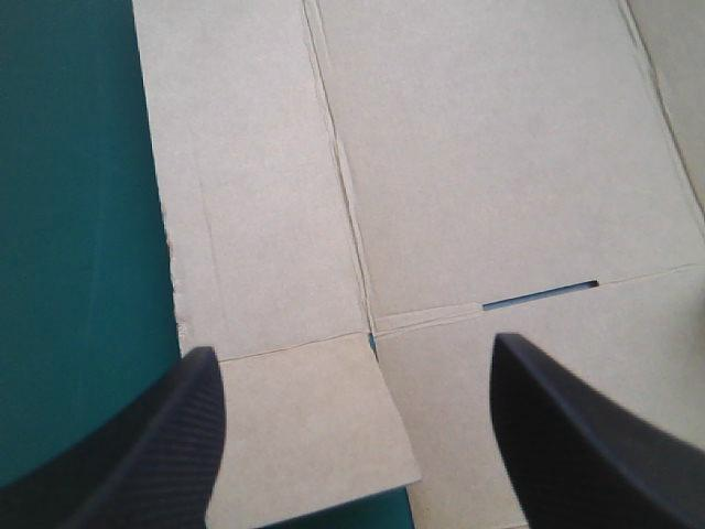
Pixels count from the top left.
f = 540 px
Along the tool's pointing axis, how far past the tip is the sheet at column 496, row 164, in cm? 20.4 cm from the fingertips.
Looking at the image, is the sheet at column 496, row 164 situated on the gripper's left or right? Looks like right.
